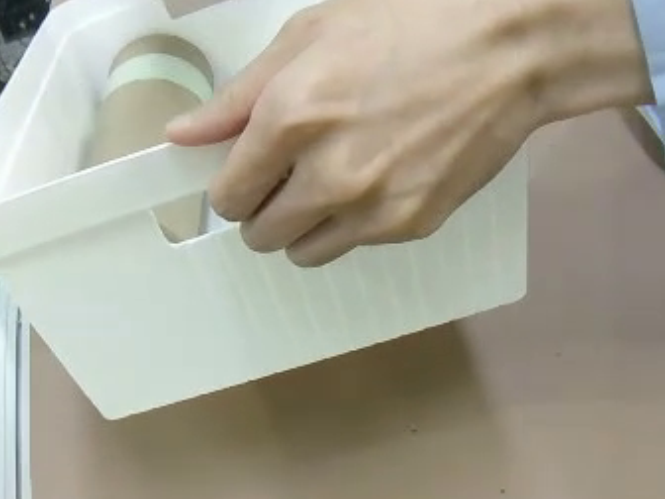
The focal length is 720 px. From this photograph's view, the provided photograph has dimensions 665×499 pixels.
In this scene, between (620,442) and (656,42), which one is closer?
(656,42)

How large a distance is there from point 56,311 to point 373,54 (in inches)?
7.55

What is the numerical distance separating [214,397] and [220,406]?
10mm

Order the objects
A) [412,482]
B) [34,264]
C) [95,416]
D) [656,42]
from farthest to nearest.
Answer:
[95,416]
[412,482]
[34,264]
[656,42]

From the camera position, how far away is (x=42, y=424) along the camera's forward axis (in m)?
0.49

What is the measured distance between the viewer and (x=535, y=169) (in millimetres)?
628

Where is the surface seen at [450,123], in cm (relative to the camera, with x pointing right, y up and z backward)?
(3.9, 4.2, -23.3)

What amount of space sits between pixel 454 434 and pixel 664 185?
325 millimetres

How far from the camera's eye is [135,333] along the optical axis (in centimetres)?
33.7

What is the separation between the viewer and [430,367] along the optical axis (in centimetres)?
50.1

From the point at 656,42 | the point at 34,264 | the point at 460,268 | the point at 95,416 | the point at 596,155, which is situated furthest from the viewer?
the point at 596,155

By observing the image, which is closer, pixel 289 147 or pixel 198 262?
pixel 289 147

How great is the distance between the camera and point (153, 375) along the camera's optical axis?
1.178 ft

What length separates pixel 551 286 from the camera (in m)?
0.54

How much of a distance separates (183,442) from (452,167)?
31.9cm

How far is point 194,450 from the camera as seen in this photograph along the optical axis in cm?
47.0

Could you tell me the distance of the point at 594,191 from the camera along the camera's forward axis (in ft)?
1.99

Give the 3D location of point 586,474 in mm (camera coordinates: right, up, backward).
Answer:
(174, -147, -440)

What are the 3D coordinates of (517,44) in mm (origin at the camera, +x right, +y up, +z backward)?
(63, 70, -230)

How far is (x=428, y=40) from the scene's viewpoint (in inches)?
9.02

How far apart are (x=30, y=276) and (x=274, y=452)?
229 mm

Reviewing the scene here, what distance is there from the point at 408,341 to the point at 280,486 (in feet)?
0.47

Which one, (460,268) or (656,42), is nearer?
(656,42)
